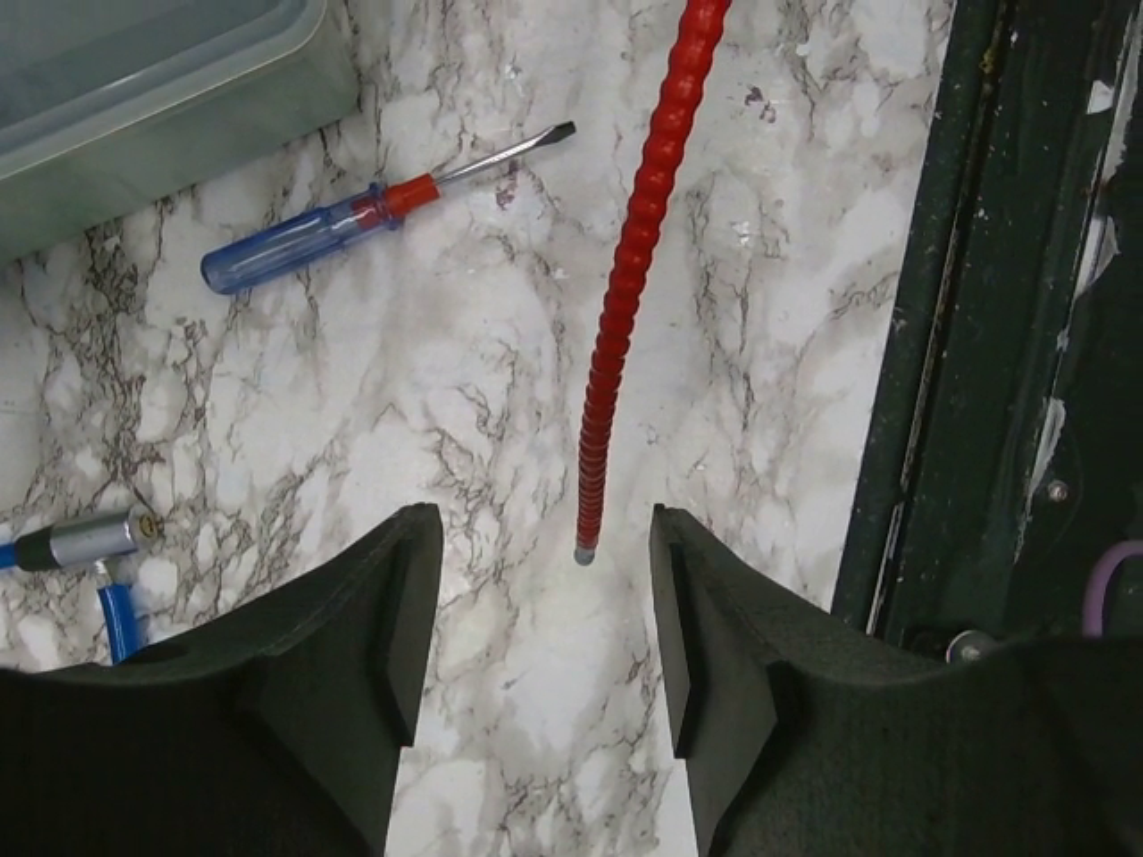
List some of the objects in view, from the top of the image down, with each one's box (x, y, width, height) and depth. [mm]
clear plastic container: [0, 0, 357, 264]; 233 mm
blue screwdriver: [202, 121, 373, 174]; 335 mm

